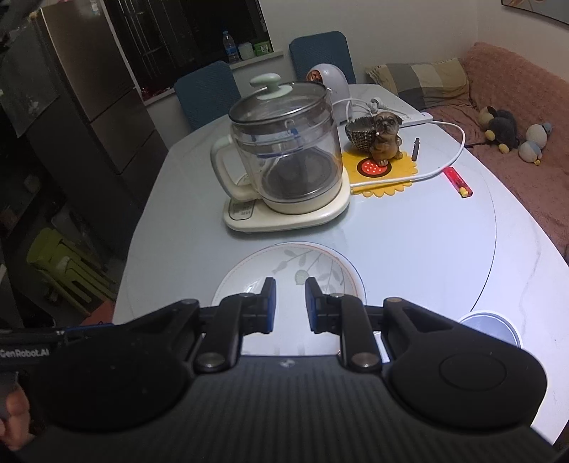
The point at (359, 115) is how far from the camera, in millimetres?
about 678 mm
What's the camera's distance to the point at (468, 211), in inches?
about 15.1 in
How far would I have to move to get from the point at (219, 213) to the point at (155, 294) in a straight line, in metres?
about 0.216 m
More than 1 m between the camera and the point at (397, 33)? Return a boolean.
true
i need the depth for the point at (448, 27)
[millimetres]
about 1240 mm
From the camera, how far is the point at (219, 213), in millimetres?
about 550 mm
